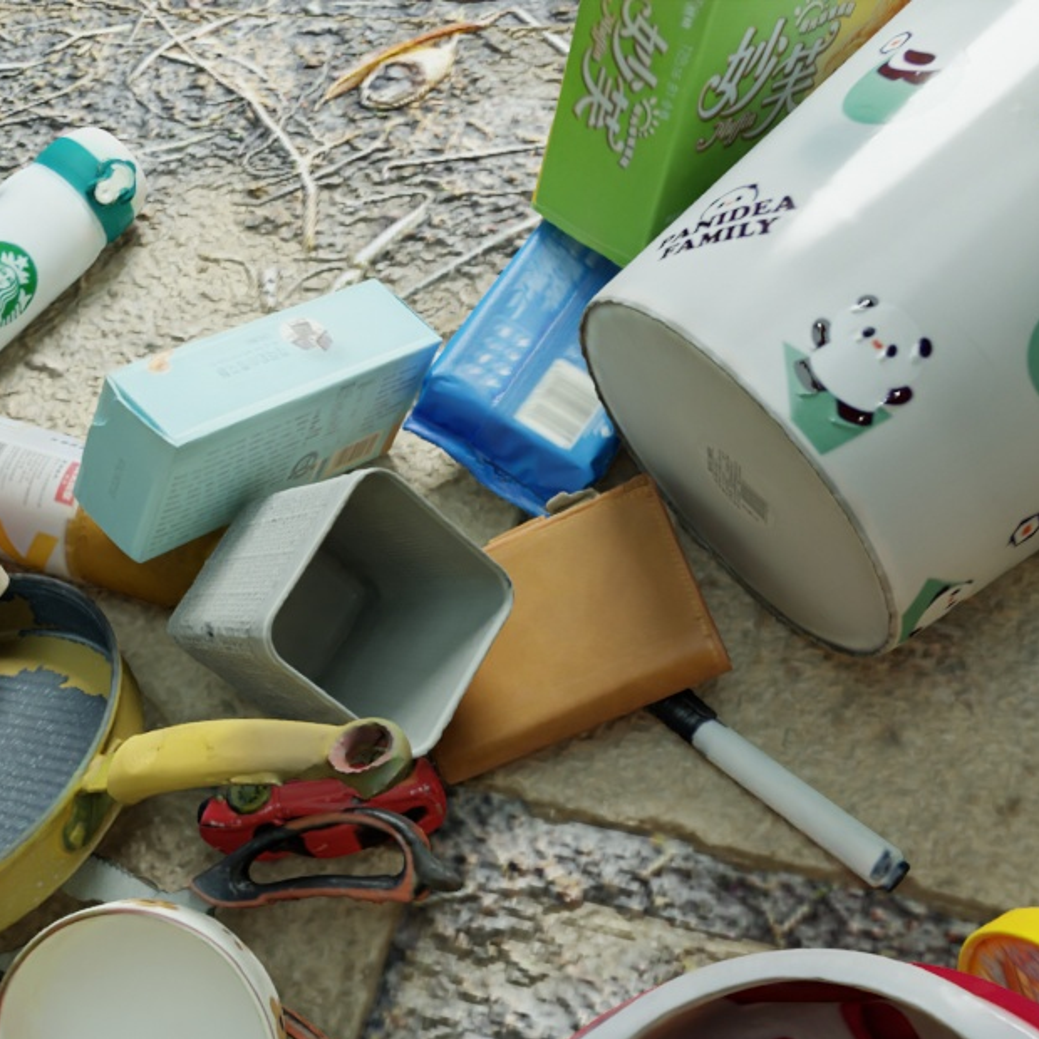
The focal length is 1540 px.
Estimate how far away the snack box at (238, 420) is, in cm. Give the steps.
Edge pixels: (76, 497), (439, 336)
Actual span ~ 18.0 cm
Apparent span = sqrt((439 - 76)**2 + (497 - 336)**2) = 397 px
Distance from the camera = focal length * actual span / apparent span = 1540 * 18.0 / 397 = 69.8 cm
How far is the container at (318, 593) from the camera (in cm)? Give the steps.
Edge pixels: (224, 532), (466, 689)
Actual span ~ 12.2 cm
Apparent span = sqrt((466 - 224)**2 + (689 - 532)**2) = 288 px
Distance from the camera = focal length * actual span / apparent span = 1540 * 12.2 / 288 = 65.2 cm
